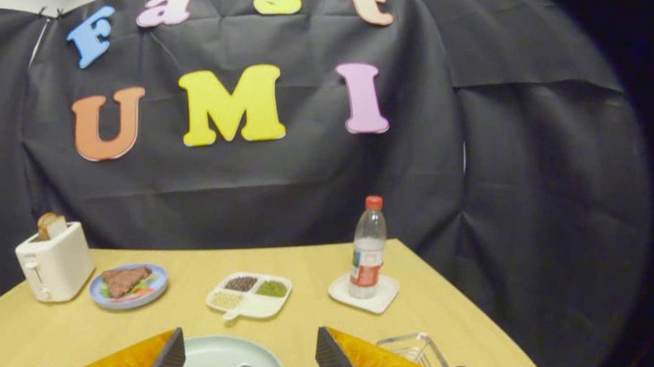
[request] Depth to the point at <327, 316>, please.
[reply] About 42.8 centimeters from the camera.
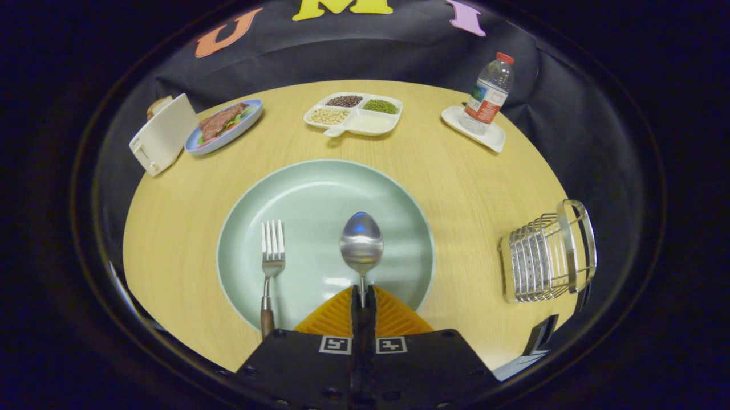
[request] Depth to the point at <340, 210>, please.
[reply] About 18.0 centimeters from the camera.
